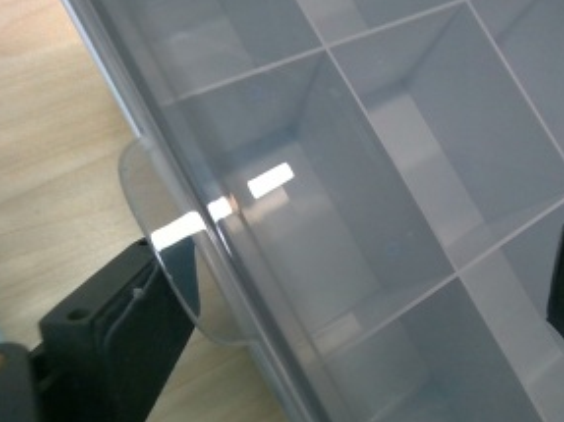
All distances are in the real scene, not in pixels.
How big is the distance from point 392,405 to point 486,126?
12.7cm

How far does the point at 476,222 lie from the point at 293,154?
0.090m

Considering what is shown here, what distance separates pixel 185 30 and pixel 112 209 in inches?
3.14

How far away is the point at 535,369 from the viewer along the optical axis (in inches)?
6.96

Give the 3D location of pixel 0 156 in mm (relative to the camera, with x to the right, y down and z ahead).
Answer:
(-98, -19, 162)

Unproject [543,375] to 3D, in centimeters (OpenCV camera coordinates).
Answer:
(11.7, 7.4, 17.6)

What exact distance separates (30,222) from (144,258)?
9.8cm

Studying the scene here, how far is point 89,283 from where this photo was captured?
0.244 ft

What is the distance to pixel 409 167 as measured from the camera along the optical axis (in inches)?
7.43

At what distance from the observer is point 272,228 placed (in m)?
0.170

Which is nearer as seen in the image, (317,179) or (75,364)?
(75,364)

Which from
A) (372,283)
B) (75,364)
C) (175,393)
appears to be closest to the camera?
(75,364)

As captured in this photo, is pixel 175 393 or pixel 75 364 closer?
pixel 75 364

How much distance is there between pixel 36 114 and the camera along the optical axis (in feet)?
0.550

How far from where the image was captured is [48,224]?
0.158 meters

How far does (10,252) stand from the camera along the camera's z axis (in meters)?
0.154

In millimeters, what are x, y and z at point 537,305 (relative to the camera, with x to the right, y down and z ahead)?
(119, 44, 185)

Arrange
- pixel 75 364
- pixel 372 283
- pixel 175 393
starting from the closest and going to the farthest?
pixel 75 364 < pixel 175 393 < pixel 372 283

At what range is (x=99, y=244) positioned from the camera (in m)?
0.159

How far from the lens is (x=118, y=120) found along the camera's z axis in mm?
173

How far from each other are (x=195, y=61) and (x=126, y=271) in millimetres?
126

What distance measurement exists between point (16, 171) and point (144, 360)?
0.119m
